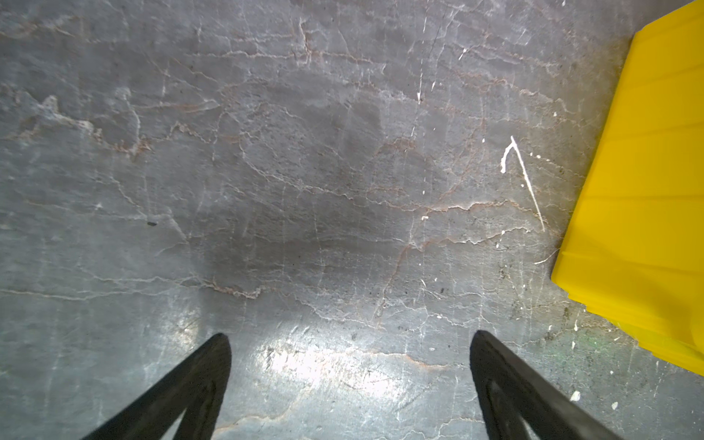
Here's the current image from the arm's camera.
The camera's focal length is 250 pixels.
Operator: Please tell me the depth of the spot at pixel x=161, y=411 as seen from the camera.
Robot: 64 mm
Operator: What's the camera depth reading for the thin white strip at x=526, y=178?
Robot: 175 mm
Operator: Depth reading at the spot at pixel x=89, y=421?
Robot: 104 mm
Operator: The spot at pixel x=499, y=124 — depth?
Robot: 167 mm
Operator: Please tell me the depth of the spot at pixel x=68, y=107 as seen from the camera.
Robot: 102 mm
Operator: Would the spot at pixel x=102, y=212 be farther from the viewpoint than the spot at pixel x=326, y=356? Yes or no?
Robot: no
